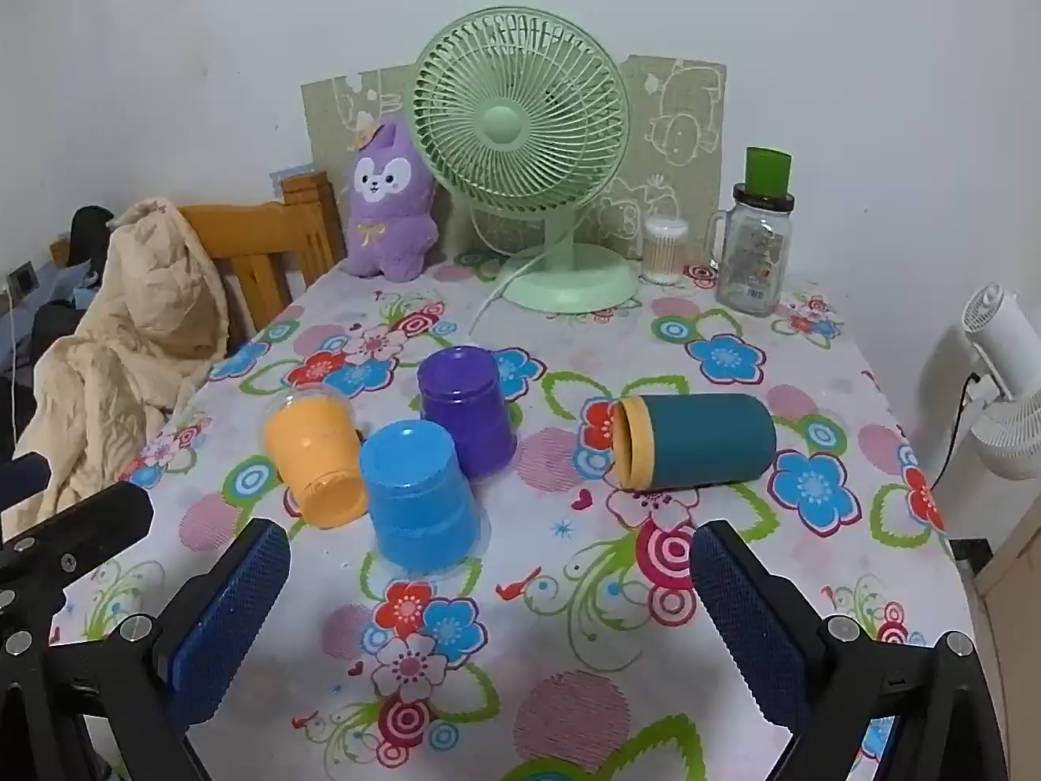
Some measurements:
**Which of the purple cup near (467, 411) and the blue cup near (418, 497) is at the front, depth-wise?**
blue cup

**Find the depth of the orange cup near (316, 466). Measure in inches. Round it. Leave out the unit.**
11

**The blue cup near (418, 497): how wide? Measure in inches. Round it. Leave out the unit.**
2

